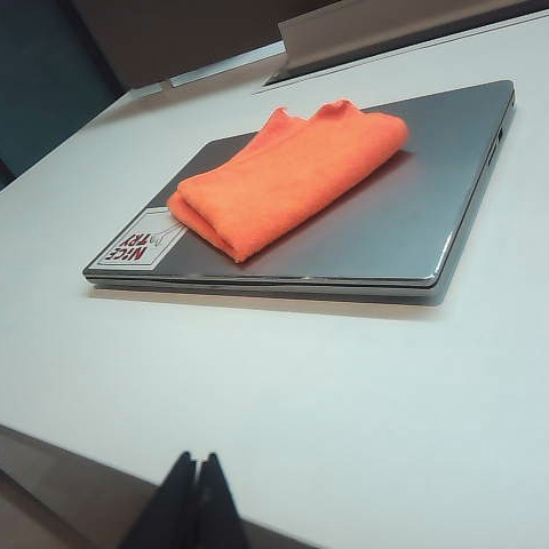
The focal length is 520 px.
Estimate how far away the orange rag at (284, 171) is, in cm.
41.7
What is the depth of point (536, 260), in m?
0.275
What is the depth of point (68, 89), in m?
3.309
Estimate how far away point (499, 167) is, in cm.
35.4
